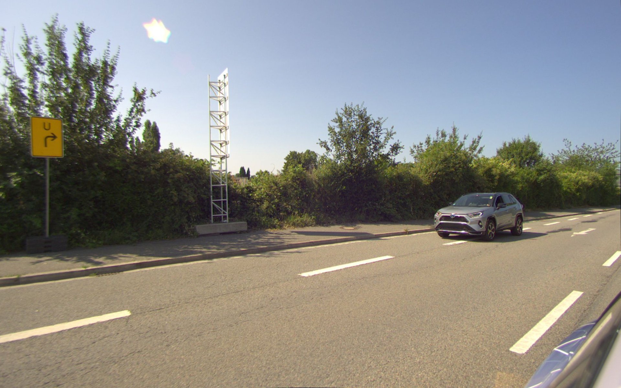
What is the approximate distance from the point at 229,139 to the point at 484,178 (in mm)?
18954

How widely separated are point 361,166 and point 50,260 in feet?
39.8

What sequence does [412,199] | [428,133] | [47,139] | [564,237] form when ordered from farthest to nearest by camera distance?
[428,133], [412,199], [564,237], [47,139]

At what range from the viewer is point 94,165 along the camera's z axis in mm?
8738

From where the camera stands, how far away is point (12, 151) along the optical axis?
7740mm

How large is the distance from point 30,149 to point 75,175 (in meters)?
1.11

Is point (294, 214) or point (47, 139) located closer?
point (47, 139)

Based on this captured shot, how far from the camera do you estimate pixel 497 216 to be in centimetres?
1132

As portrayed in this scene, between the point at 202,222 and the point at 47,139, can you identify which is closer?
the point at 47,139

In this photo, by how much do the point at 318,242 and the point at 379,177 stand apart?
7.03 metres

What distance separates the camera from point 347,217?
15.0 metres

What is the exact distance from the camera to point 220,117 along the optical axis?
11.5m

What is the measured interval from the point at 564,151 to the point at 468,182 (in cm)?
4146

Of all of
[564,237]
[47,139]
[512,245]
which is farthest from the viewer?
[564,237]

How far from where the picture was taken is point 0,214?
25.1ft

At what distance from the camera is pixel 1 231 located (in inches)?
297

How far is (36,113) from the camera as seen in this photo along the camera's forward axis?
8.93m

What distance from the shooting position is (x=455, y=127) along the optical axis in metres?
22.1

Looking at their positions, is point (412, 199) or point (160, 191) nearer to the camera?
point (160, 191)

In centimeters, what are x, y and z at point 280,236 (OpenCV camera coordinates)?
(-88, 148, 1076)

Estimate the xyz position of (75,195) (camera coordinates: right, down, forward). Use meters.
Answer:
(-6.01, 0.13, 8.36)

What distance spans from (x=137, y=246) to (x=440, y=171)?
16421 millimetres

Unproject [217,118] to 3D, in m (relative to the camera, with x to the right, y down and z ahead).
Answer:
(-3.10, -2.42, 11.16)
